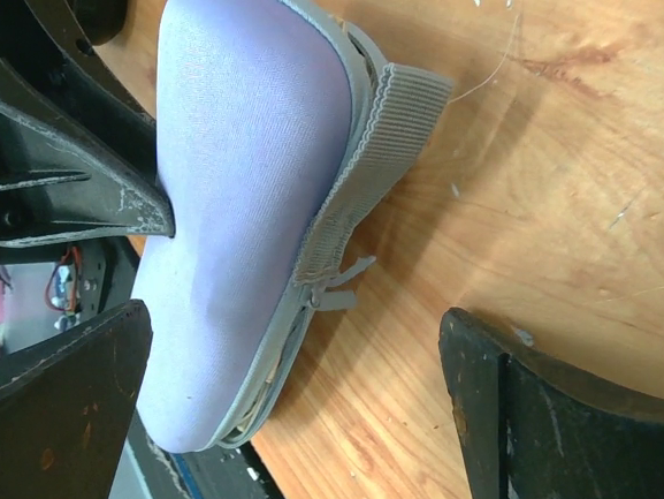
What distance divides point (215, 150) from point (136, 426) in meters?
0.28

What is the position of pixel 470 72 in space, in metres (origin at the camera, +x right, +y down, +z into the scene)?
(0.040, -0.052, 0.146)

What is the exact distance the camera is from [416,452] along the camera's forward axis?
16.6cm

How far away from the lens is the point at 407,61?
162 millimetres

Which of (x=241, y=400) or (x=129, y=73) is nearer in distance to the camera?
(x=241, y=400)

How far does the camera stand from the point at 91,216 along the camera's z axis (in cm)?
18.6

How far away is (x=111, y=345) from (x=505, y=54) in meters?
0.13

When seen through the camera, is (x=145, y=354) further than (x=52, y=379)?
Yes

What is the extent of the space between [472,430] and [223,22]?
0.12 meters

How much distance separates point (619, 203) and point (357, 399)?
0.11 meters

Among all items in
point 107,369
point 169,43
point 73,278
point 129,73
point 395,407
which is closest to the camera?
point 107,369

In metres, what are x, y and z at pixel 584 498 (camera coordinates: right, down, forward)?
(0.035, 0.035, 0.070)

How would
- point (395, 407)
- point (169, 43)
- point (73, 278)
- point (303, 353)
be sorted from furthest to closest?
point (73, 278)
point (303, 353)
point (395, 407)
point (169, 43)

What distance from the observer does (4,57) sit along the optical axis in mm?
178

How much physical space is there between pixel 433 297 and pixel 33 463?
11.5 centimetres

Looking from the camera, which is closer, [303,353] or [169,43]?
[169,43]

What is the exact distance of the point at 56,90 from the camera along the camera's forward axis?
18.8 cm

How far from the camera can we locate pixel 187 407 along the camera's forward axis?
18.0cm

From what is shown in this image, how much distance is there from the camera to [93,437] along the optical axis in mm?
109

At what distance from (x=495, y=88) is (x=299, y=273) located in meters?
0.08

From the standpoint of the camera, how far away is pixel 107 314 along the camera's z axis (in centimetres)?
12.9

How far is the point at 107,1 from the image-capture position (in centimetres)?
32.3

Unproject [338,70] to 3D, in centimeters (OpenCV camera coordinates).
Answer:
(0.2, -4.4, 12.3)
